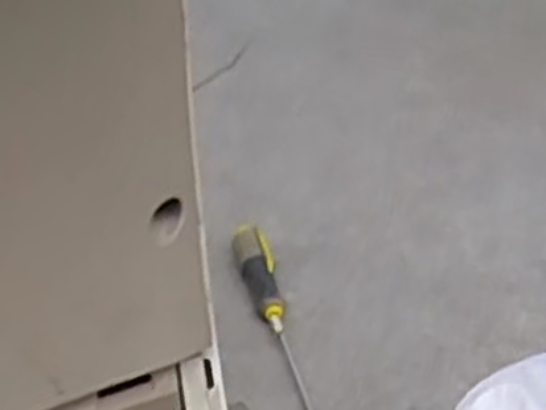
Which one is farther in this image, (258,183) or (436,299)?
(258,183)

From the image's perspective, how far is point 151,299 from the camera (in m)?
0.430

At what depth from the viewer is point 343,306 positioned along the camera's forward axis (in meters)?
0.904

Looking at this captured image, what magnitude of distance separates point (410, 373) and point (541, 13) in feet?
2.203

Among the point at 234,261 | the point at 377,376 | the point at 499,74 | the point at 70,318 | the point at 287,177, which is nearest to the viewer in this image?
the point at 70,318

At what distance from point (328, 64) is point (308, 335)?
0.455 meters

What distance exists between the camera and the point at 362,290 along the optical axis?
36.18 inches

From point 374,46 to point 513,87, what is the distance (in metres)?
0.196

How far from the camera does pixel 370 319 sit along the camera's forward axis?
886mm

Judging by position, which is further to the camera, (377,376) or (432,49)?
(432,49)

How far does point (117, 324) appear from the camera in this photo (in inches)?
16.47

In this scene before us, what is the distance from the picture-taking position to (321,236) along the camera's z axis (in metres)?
0.981

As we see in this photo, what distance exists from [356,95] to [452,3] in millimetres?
287

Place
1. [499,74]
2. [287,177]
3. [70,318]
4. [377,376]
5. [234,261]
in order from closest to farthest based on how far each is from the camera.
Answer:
[70,318], [377,376], [234,261], [287,177], [499,74]

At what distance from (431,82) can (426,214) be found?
25.6 cm

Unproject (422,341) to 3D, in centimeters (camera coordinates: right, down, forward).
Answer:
(13.6, 12.5, 87.2)

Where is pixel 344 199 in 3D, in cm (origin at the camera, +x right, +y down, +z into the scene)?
(7.5, -0.6, 101.3)

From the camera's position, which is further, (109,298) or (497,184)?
(497,184)

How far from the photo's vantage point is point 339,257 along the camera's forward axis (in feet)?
3.148

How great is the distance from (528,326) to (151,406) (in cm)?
58.8

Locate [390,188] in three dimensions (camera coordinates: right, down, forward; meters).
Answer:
(0.126, -0.018, 1.025)

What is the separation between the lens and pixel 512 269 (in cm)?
94.5

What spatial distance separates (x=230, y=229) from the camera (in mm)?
971
